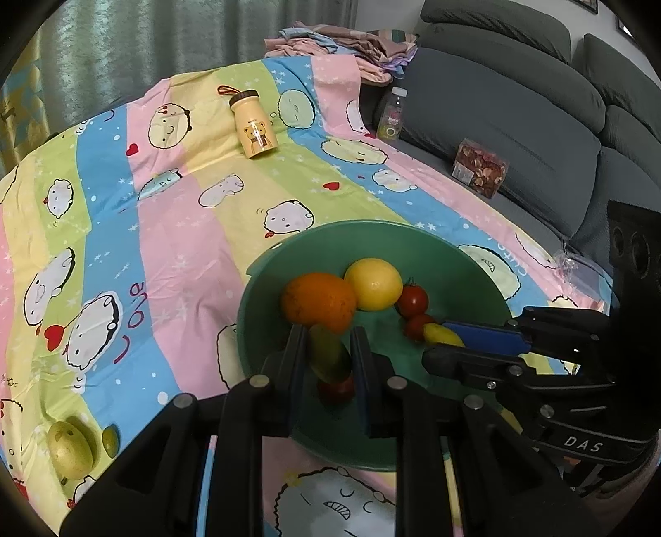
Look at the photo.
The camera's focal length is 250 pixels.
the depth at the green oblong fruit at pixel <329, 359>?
4.3 inches.

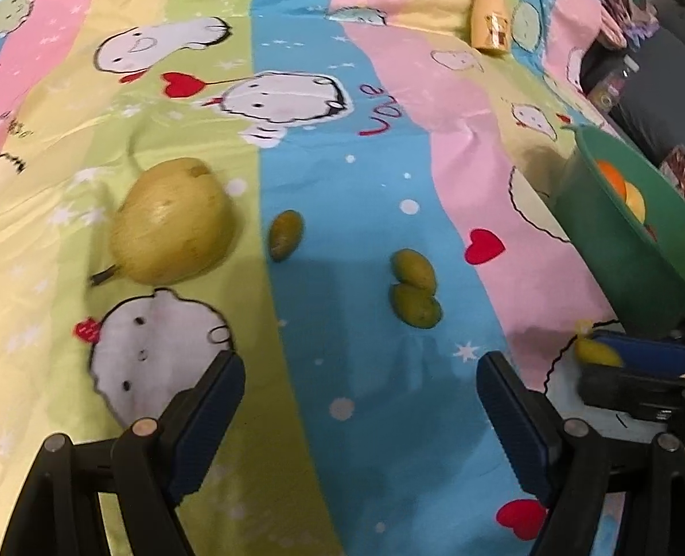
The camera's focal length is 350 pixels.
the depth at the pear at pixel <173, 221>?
5.4 inches.

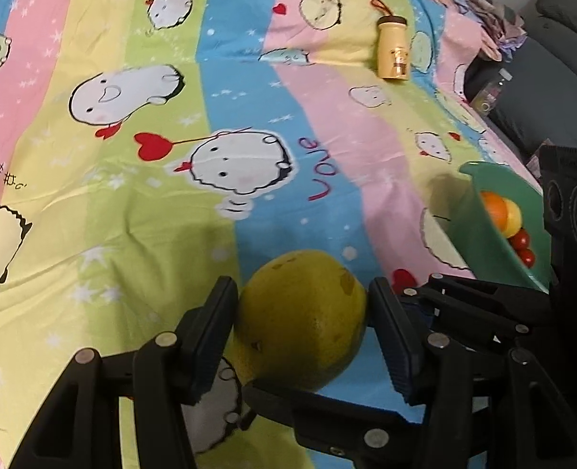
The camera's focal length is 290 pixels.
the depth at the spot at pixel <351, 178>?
10.9 inches.

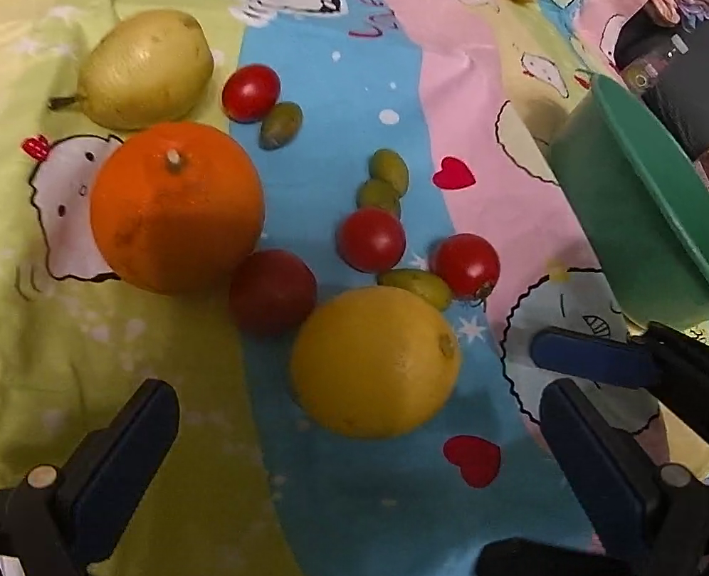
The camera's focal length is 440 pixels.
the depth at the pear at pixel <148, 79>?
6.0 inches.

